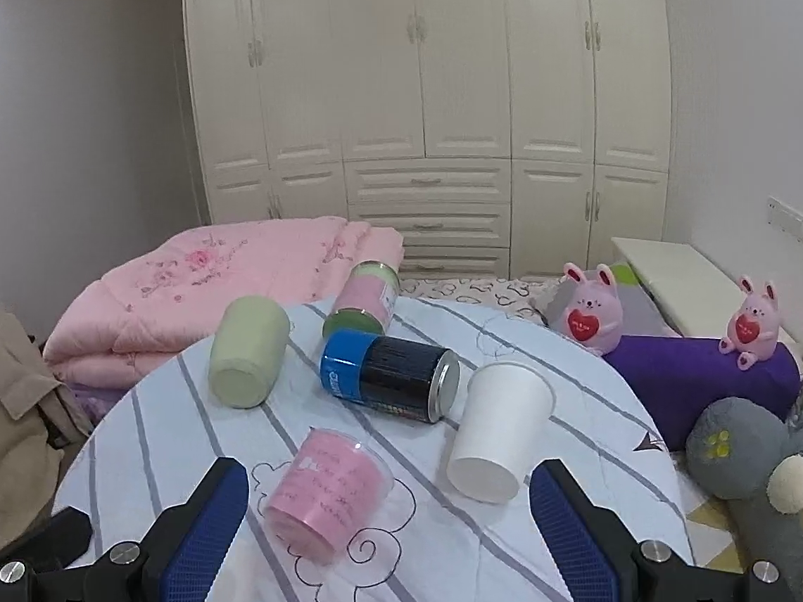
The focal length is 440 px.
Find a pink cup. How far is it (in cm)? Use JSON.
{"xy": [333, 487], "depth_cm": 25.0}
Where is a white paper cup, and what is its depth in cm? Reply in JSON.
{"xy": [509, 404], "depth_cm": 29.1}
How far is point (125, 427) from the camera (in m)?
0.382
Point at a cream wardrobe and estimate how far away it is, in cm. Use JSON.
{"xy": [438, 55], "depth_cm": 158.2}
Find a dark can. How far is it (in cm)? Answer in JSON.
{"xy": [395, 375], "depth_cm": 35.2}
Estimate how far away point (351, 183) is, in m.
1.978
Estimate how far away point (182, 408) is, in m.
0.408
